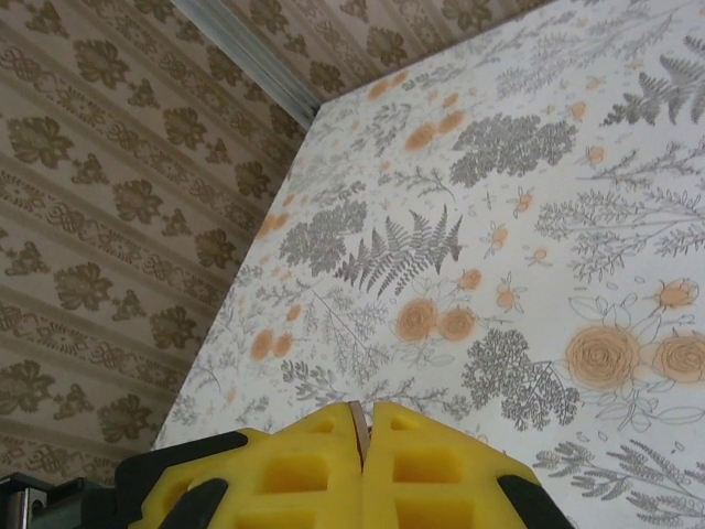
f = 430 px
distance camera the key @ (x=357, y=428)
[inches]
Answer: About 3.1 in from the camera.
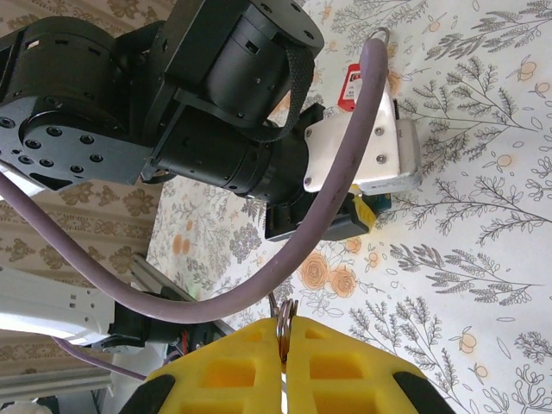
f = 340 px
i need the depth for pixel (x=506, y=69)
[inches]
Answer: Maybe 10.0 in.
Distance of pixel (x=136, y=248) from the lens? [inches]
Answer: The depth is 32.1 in.
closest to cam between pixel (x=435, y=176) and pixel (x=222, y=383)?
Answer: Pixel (x=222, y=383) is closest.
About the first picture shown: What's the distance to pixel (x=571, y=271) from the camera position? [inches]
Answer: Pixel (x=571, y=271) sits about 11.7 in away.
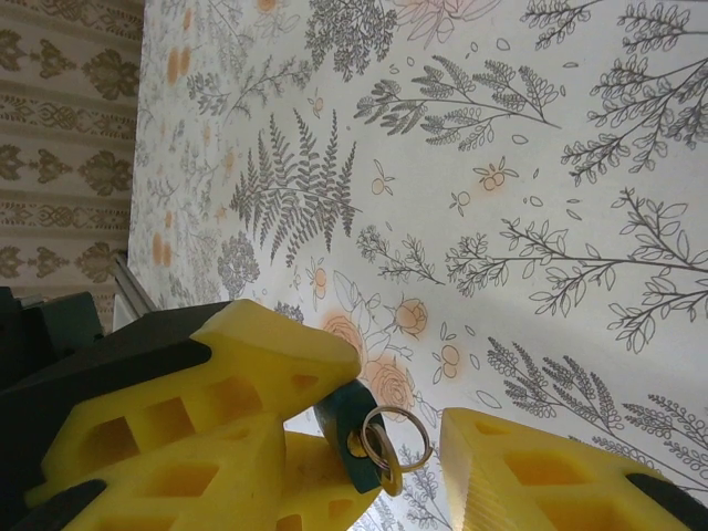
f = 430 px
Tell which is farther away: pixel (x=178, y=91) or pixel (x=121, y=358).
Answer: Probably pixel (x=178, y=91).
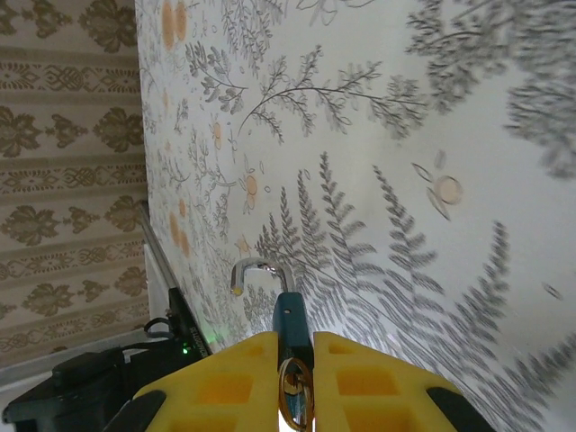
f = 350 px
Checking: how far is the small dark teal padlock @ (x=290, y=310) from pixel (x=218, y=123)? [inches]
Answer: About 6.5 in apart.
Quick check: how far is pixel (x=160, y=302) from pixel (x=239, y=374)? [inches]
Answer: Looks like 20.1 in.
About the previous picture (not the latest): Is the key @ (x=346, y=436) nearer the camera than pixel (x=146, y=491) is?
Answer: No
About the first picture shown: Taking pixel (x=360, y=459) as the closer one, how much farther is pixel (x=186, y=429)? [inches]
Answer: Pixel (x=186, y=429) sits 17.8 in further back.
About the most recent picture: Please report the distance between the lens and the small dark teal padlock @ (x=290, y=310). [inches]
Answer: Somewhere near 4.1 in.
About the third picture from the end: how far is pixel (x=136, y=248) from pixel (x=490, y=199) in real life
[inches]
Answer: I get 30.1 in.
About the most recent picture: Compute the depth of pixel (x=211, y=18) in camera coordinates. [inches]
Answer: That's 8.5 in.
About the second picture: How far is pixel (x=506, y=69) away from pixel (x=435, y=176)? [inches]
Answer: About 3.7 in.
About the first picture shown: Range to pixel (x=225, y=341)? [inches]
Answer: It's 22.3 in away.
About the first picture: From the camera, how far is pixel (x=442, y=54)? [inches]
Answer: Depth: 22.4 in.
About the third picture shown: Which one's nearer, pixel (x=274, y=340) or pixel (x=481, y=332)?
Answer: The closer one is pixel (x=274, y=340).
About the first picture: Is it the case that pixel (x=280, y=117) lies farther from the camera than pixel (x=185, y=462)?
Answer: Yes
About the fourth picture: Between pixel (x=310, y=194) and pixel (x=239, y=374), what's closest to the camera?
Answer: Should be pixel (x=239, y=374).
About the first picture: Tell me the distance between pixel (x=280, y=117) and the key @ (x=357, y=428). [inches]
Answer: Best guess: 31.2 in.
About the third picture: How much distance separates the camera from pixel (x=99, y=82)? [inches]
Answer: 23.9 in.
